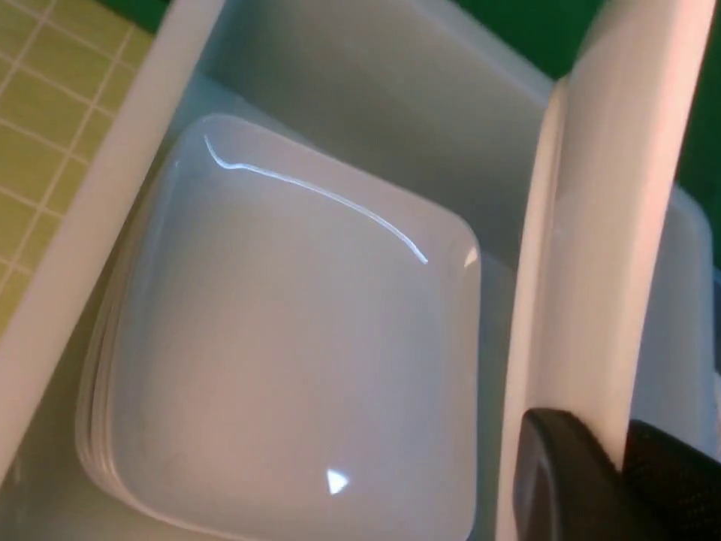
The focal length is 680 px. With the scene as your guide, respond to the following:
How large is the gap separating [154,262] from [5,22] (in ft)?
0.627

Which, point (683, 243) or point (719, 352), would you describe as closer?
point (683, 243)

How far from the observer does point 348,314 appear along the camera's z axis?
16.01 inches

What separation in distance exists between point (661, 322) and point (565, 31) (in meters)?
0.200

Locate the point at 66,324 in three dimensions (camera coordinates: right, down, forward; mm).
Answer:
(-97, 18, 222)

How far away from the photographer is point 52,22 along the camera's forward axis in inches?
16.45

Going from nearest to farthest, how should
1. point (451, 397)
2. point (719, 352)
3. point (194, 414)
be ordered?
point (194, 414) < point (451, 397) < point (719, 352)

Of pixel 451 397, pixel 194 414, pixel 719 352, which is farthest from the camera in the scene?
pixel 719 352

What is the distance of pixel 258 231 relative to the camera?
384mm

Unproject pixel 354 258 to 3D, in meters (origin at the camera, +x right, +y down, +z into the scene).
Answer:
(-0.004, -0.007, 0.415)

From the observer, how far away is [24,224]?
0.373 meters

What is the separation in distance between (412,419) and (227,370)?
0.122 metres

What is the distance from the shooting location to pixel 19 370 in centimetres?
20.9

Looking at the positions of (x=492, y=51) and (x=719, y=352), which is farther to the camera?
(x=719, y=352)

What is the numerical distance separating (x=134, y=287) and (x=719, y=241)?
1.561 feet

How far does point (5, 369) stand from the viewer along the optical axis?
207 millimetres

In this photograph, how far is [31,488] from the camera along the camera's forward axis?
12.81 inches

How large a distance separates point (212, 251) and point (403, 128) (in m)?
0.152

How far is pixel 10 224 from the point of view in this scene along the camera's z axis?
368mm

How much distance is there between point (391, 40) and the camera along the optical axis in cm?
38.1

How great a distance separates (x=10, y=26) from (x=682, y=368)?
46.1 centimetres

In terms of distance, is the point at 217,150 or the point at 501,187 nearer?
the point at 217,150

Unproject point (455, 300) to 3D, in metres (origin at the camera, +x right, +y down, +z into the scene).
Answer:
(0.062, 0.020, 0.447)
